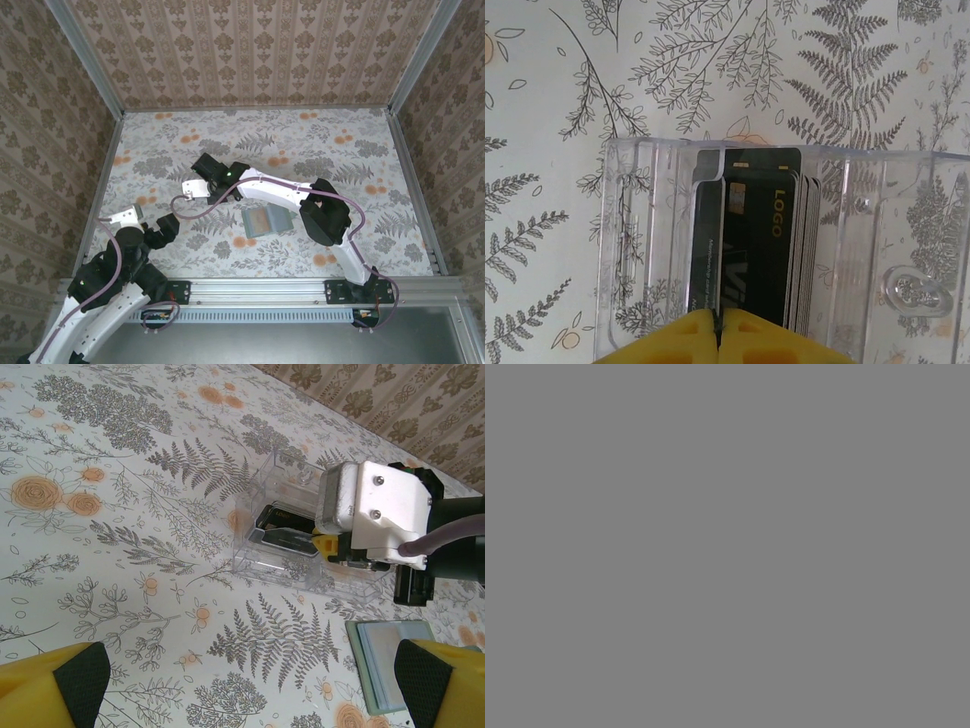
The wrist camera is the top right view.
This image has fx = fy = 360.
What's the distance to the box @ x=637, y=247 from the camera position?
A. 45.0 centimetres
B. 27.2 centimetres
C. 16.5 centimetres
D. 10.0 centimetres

C

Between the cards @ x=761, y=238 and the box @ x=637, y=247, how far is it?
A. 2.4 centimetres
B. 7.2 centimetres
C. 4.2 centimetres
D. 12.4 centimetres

B

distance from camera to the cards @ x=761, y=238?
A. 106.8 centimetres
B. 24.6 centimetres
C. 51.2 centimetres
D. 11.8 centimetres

D

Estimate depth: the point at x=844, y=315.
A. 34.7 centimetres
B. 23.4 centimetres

B

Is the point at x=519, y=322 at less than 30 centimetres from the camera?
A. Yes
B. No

A

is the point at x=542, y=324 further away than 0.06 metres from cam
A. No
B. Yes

B

